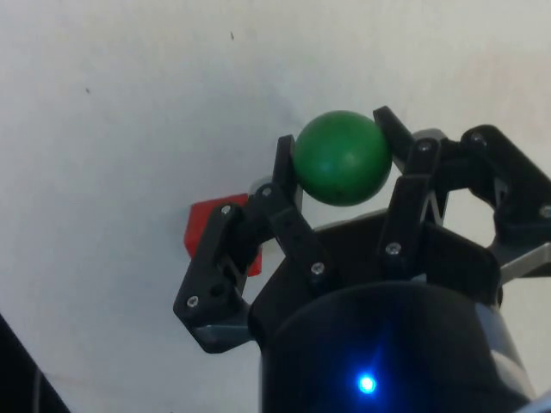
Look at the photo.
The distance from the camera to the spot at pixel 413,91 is 0.38 m.
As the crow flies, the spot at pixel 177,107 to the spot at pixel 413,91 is 0.17 m.
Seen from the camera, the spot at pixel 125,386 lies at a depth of 0.60 m.
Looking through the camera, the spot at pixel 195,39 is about 0.36 m away.
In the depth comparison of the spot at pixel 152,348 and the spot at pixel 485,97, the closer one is the spot at pixel 485,97.
